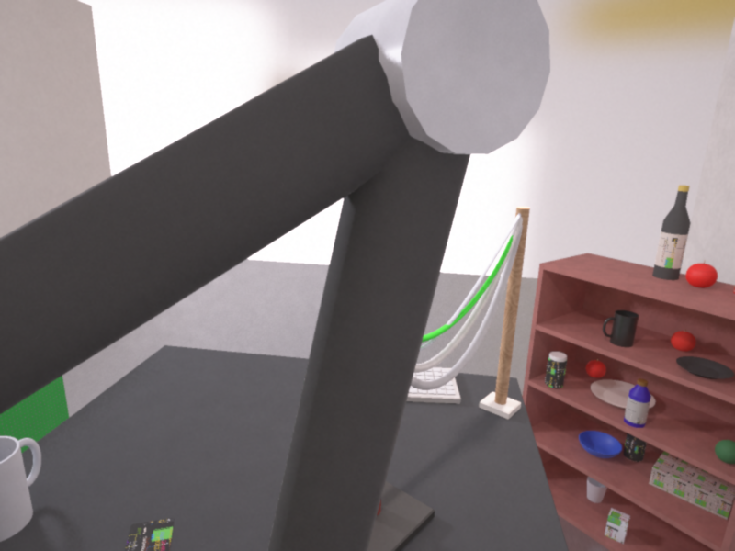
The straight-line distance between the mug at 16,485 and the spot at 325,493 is 21.2 inches.
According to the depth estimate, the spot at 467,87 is 10.4 inches from the camera.
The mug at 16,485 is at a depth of 24.9 inches.
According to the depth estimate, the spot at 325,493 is 12.8 inches from the camera.
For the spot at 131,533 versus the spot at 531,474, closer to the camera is the spot at 131,533.
